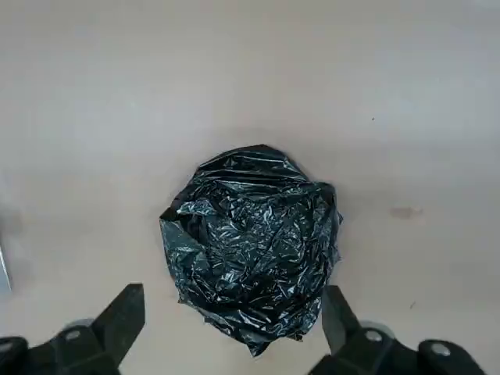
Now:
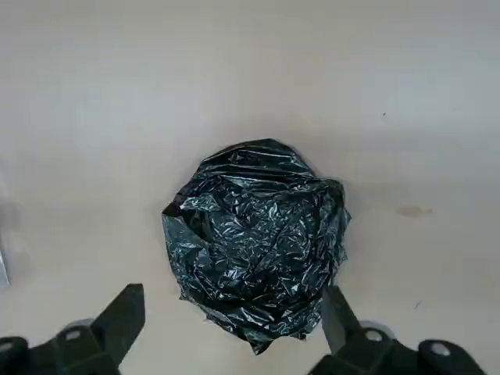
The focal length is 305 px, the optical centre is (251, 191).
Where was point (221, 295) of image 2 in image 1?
[219, 298]
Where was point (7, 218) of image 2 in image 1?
[10, 225]
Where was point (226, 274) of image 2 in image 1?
[224, 277]
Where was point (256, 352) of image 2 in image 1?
[254, 354]
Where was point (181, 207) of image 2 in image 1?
[178, 212]
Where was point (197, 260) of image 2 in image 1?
[194, 264]
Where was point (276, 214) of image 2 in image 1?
[271, 217]
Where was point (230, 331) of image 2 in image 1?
[228, 334]
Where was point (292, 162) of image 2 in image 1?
[285, 166]
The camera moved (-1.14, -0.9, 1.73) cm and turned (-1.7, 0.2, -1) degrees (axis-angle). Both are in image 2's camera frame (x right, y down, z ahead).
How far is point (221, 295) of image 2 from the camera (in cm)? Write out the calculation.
In image 1: (219, 298)
Lens distortion: small
With the camera's turn undone = (219, 298) rotated by (1.7, -0.2, 1) degrees = (216, 287)
Parallax in y = 287 - 295 = -8 px, too small to triangulate
Depth: about 60.2 cm
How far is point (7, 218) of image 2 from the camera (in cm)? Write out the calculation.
In image 1: (10, 225)
Lens distortion: small
With the camera's turn undone = (10, 225) rotated by (1.7, -0.2, 1) degrees = (8, 212)
Parallax in y = 212 - 218 = -6 px, too small to triangulate
Depth: about 57.9 cm
